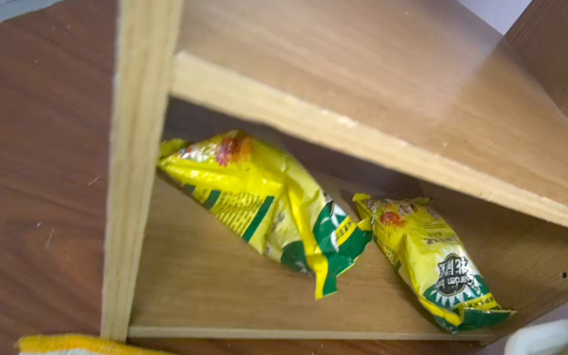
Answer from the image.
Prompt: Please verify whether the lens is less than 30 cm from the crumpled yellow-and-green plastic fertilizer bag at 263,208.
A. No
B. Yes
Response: B

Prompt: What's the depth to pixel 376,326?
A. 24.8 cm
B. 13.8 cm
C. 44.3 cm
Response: A

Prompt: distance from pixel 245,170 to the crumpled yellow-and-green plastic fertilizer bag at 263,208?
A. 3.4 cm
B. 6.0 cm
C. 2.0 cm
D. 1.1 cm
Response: A

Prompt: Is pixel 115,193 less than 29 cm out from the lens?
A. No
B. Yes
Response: B

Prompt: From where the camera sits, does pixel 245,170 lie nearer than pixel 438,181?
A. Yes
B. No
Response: B

